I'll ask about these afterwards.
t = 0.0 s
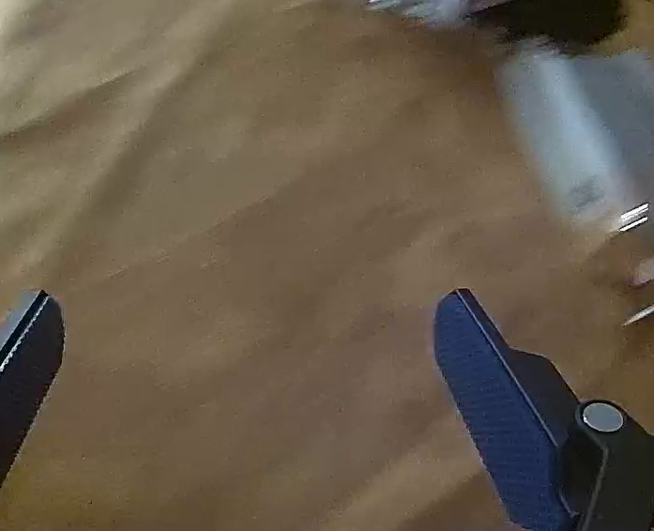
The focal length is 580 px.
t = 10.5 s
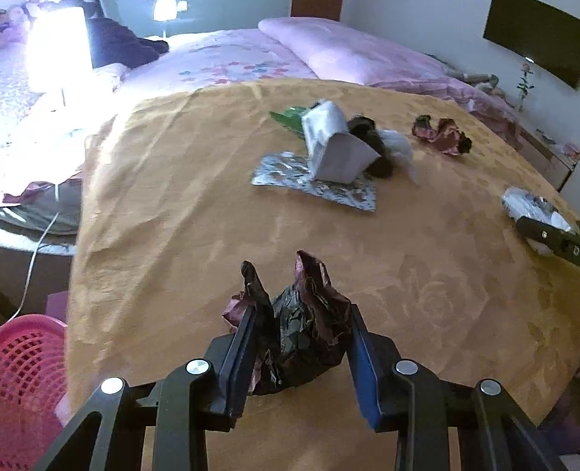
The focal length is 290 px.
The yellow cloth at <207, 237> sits 0.179 m from the camera.
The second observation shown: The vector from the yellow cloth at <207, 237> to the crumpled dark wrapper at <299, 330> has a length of 0.100 m.
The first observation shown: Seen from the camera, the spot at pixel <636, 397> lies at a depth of 0.165 m.
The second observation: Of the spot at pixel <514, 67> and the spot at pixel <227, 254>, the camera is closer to the spot at pixel <227, 254>.
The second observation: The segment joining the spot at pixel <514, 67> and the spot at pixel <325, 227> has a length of 2.393 m.
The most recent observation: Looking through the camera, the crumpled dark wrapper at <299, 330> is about 0.104 m away.
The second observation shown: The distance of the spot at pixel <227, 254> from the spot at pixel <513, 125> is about 1.211 m.
